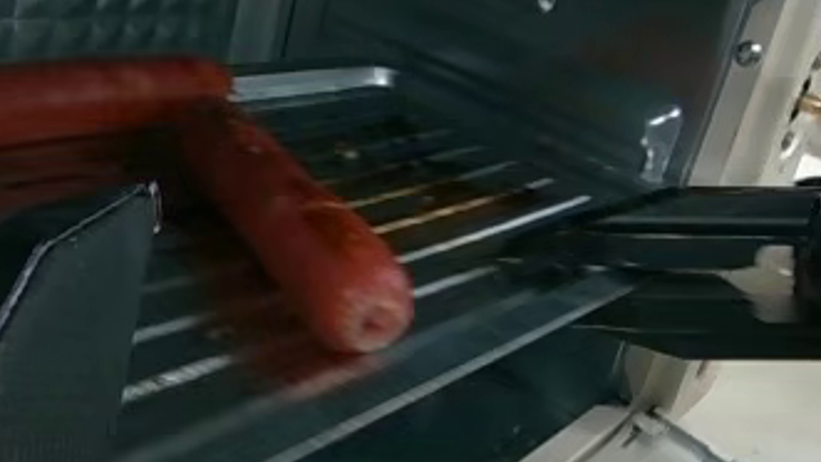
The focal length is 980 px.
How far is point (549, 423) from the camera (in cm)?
34.6
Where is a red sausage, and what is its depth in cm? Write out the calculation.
Location: (341, 274)
Edges: (255, 255), (334, 194)
Apparent size = √((334 - 255)² + (255 - 194)²) = 100 px
Real size ≈ 2.3 cm
Depth = focal length · real size / apparent size = 980 · 2.3 / 100 = 22.5 cm
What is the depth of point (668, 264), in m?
0.237
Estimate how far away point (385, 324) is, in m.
0.208
